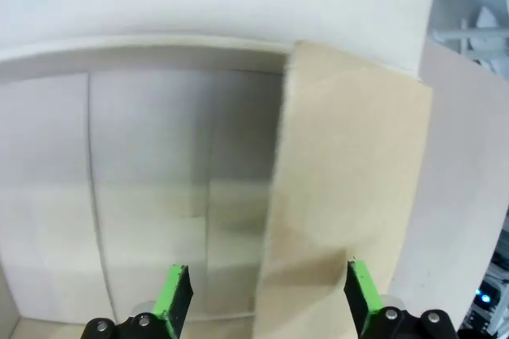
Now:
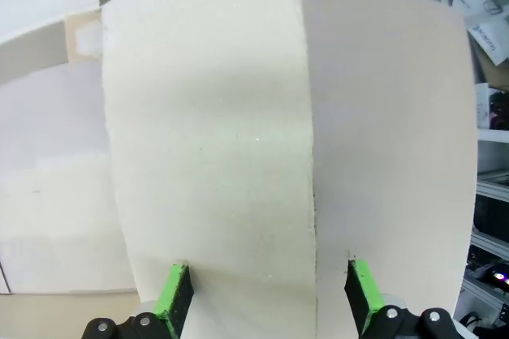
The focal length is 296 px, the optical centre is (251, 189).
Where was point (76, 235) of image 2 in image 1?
[233, 261]
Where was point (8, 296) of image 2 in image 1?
hidden
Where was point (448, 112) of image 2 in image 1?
out of view
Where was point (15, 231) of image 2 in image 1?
[124, 252]
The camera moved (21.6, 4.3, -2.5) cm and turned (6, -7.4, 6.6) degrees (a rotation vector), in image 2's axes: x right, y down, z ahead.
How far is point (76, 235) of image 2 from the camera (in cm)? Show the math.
Match in image 1: (233, 261)
Lens distortion: too large to triangulate
Depth ≈ 28.0 cm
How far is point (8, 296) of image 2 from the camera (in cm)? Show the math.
Match in image 1: hidden, so can't triangulate
Depth ≈ 28.4 cm
